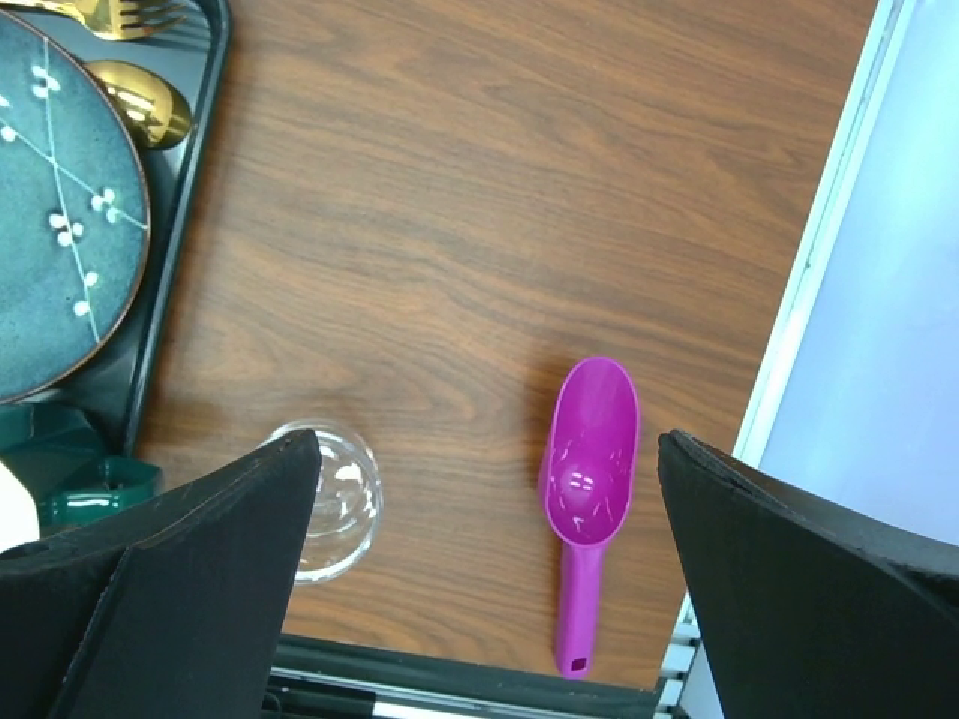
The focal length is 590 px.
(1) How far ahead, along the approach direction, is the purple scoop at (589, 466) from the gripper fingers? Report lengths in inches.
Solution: Around 4.7 in
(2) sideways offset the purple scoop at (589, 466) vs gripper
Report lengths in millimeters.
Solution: 66 mm to the right
